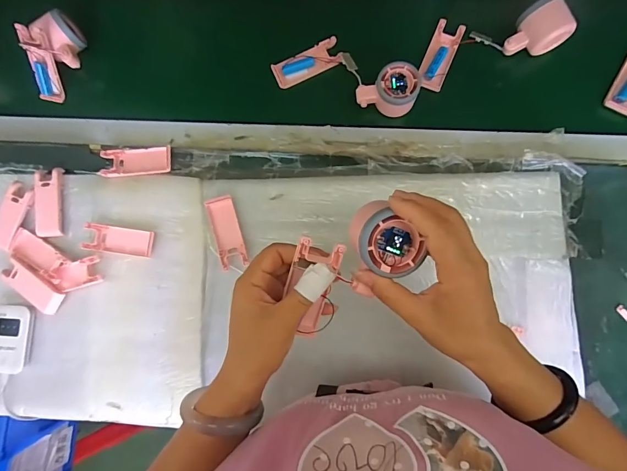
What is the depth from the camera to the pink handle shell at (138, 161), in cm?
54.1
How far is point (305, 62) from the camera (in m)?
0.539
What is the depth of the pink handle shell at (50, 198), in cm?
54.8
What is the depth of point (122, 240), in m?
0.525
